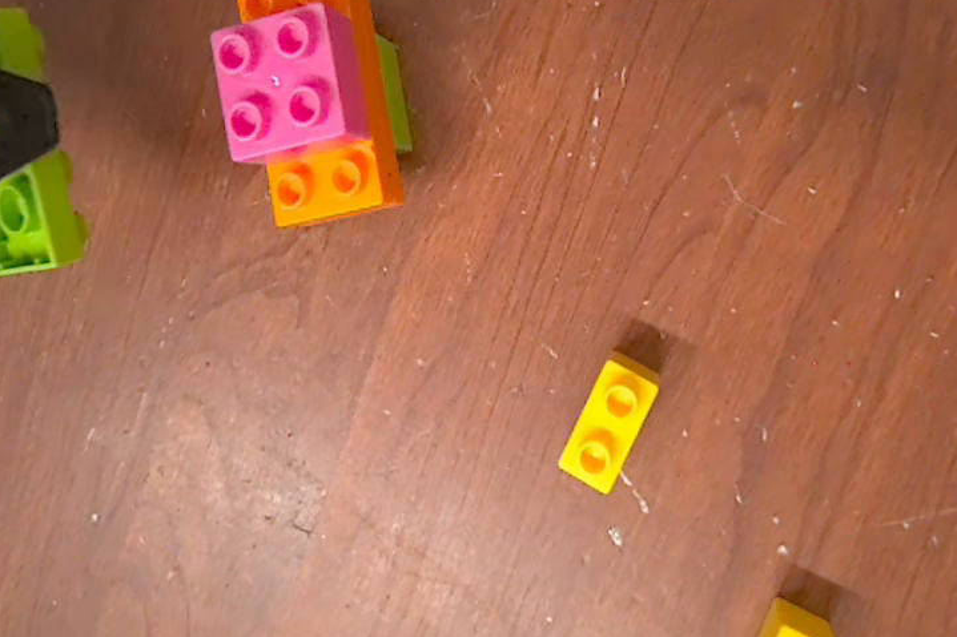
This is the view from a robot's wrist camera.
With the gripper fingers opening to 7 centimetres, is the pink block seen at <285, 61> too wide to fit between them?
no
If we moved the pink block seen at <285, 61> instead of the camera, which way sideways would it need to go to be horizontally centred in the photo?
right
The yellow brick seen at <622, 399> remains still. In the picture, must the pink block seen at <285, 61> travel down or up to get to it?
down
In comparison with the yellow brick seen at <622, 399>, is the pink block seen at <285, 61> positioned left or right in the photo?
left
